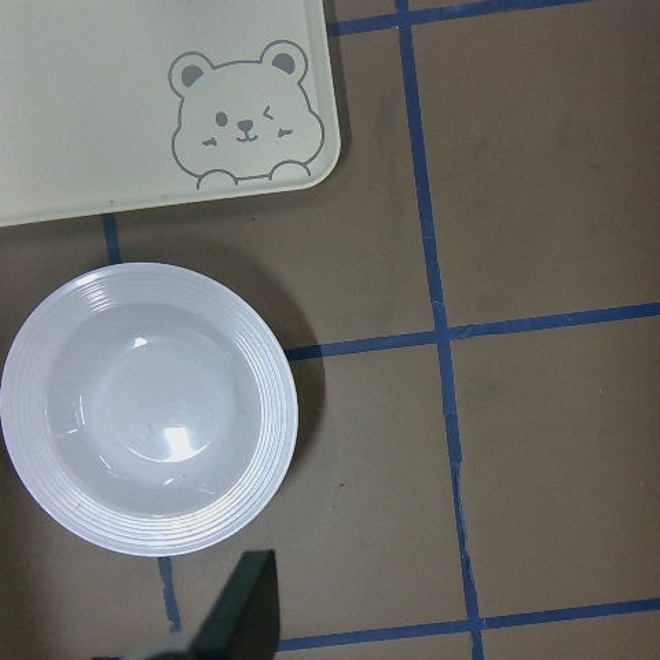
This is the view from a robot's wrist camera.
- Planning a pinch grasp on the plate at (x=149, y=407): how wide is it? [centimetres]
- roughly 22.2 cm
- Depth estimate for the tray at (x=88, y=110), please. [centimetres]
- roughly 48.0 cm
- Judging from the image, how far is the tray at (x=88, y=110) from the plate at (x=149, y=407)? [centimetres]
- roughly 23.0 cm
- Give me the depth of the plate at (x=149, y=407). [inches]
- roughly 19.6 in
